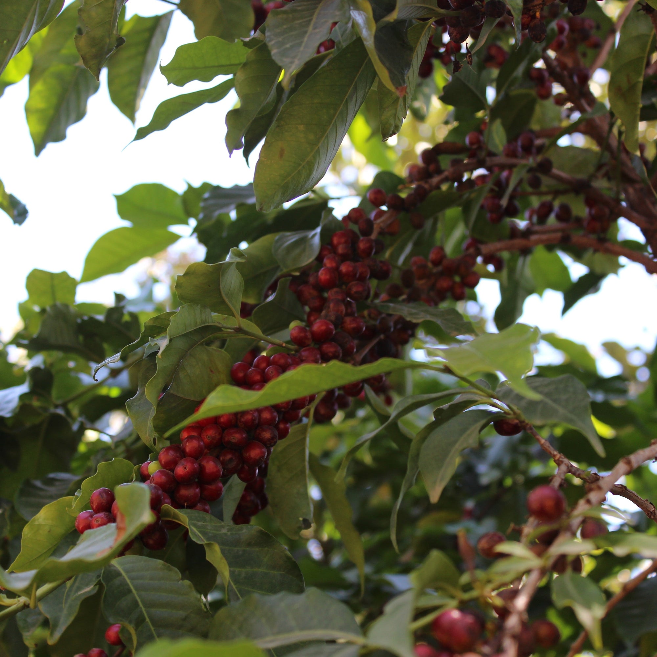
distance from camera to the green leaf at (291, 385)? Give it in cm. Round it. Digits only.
41
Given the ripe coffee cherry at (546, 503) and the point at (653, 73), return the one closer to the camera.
ripe coffee cherry at (546, 503)
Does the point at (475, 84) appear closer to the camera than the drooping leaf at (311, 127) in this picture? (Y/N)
N
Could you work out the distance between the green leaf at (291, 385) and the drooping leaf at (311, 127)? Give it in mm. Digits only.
190
